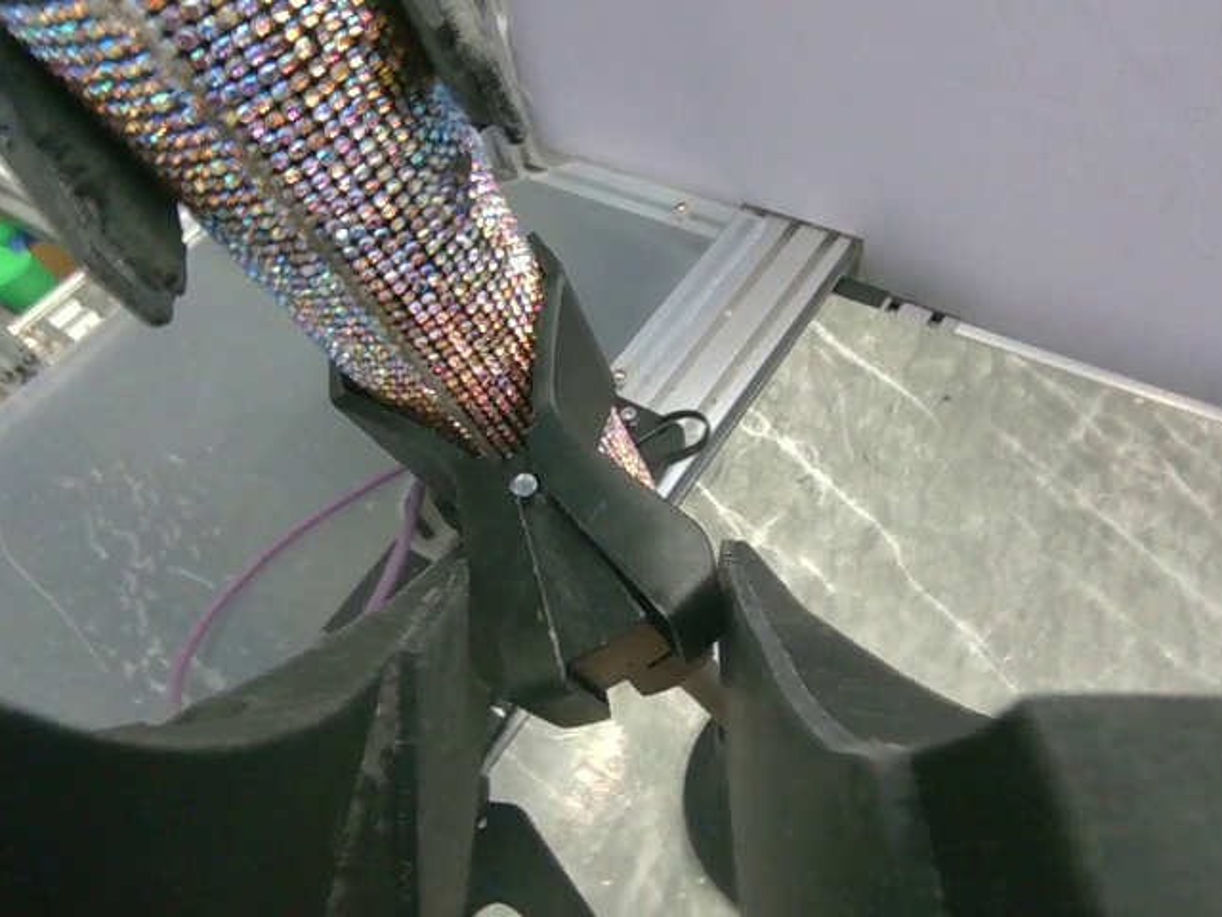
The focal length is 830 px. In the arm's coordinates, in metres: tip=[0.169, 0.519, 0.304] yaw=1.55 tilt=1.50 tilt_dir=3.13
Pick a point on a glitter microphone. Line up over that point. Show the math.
Glitter microphone: at (277, 104)
Where the gripper would land: (607, 558)
Error right in the picture ≈ -0.022 m
Error up in the picture ≈ 0.012 m
Picture right, in the arm's axes = (cos(yaw), sin(yaw)) = (cos(1.55), sin(1.55)) = (0.021, 1.000)
Picture up, in the arm's axes = (-sin(yaw), cos(yaw)) = (-1.000, 0.021)
Move = error right · picture right + error up · picture up = -0.022 · (0.021, 1.000) + 0.012 · (-1.000, 0.021) = (-0.012, -0.022) m
Goal = tip + move = (0.169, 0.519) + (-0.012, -0.022) = (0.157, 0.497) m
Distance to move = √((-0.012)² + (-0.022)²) = 0.025 m
Lined up to begin with (within 0.02 m)? 0.025 ≥ 0.02, so no
